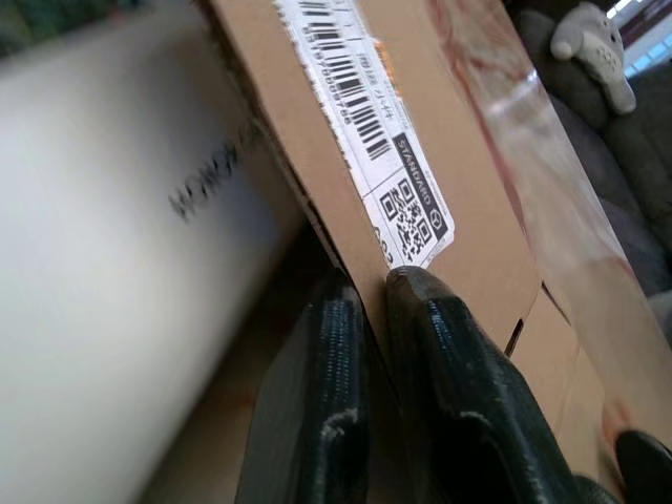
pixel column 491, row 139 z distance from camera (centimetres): 26.5
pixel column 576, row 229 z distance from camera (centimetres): 28.4
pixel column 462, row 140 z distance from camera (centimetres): 17.3
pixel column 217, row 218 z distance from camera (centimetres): 8.5
